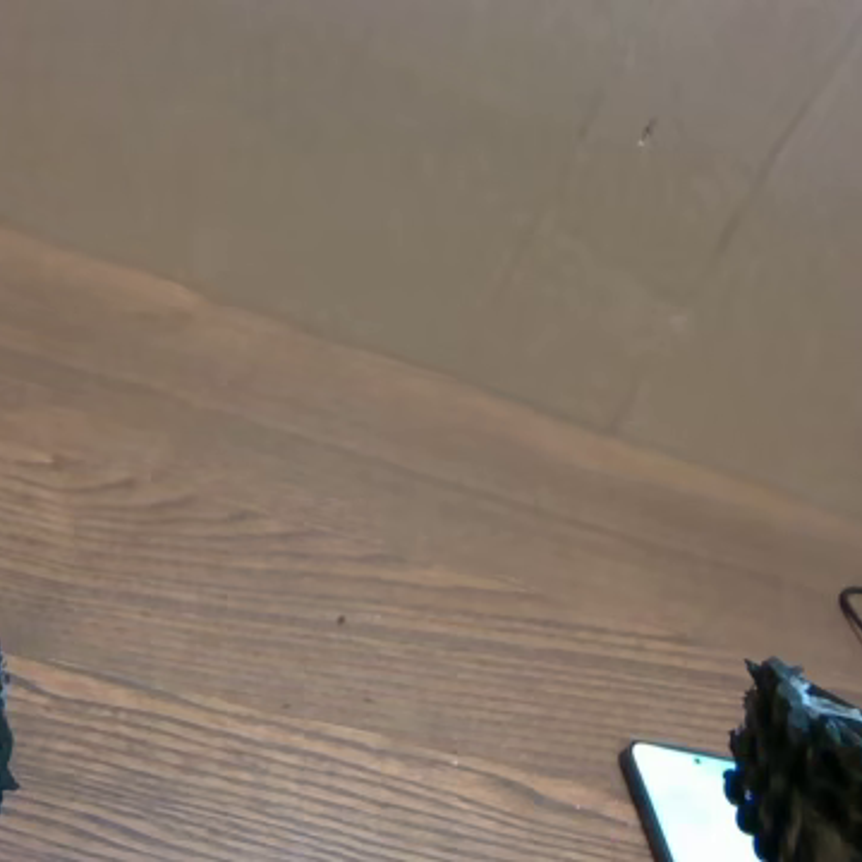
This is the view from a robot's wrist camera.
From the wrist cam's viewpoint, getting the tool on the phone at pixel (676, 776) means going down.
From the viewpoint of this photo, the phone at pixel (676, 776) is 34.2cm away.
The arm's lateral step to align the jaws with the phone at pixel (676, 776) is 13.0cm right.
